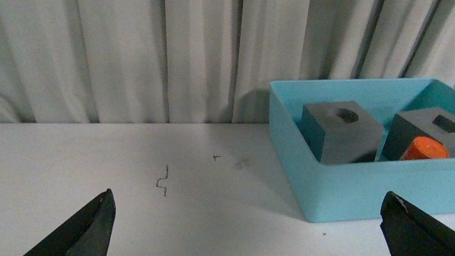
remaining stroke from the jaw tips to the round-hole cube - 323 millimeters
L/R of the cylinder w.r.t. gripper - Right
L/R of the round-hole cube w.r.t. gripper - Right
